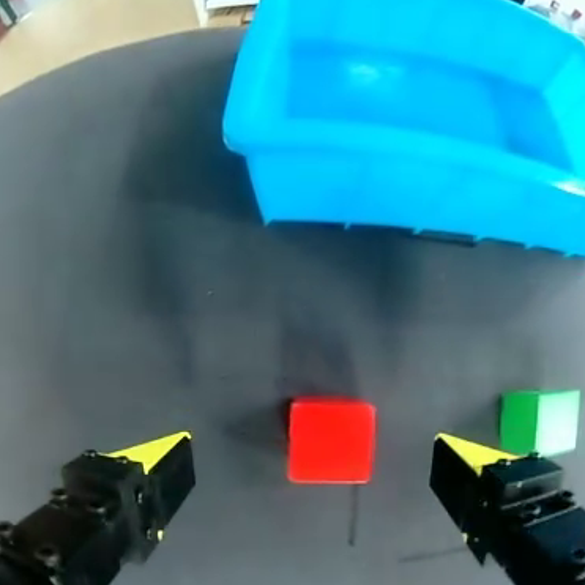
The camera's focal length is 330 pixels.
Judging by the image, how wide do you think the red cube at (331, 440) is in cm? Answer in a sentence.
It's about 3.0 cm across.
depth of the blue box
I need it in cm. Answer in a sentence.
That's 11.3 cm.
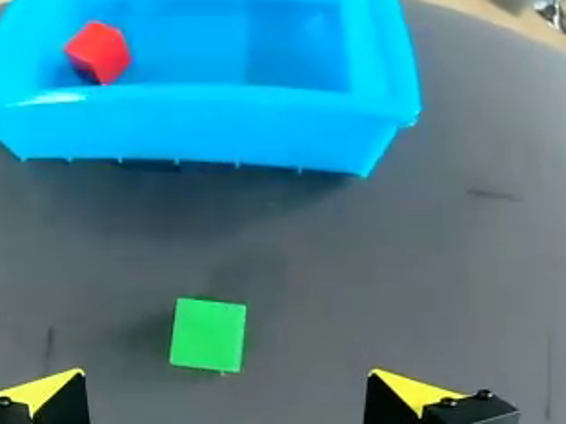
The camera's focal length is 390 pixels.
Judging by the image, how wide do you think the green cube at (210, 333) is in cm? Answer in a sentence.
It's about 3.0 cm across.
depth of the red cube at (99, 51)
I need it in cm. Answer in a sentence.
That's 20.6 cm.
